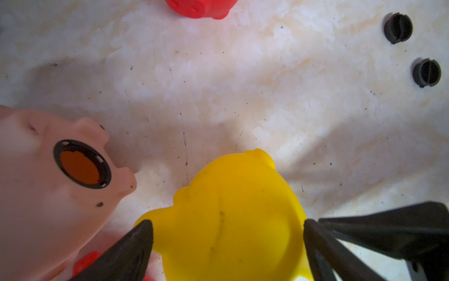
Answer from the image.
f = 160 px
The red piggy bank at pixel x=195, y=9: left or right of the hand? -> I'd say left.
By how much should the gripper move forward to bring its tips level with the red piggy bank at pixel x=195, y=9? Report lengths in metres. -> The red piggy bank at pixel x=195, y=9 is 0.107 m ahead.
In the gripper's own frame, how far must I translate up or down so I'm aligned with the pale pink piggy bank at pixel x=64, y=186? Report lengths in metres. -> The TCP, moving up or down in the end effector's frame to center on the pale pink piggy bank at pixel x=64, y=186, needs to go 0.020 m up.
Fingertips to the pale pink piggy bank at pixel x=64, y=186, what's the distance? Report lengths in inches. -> My estimate: 4.0 in.
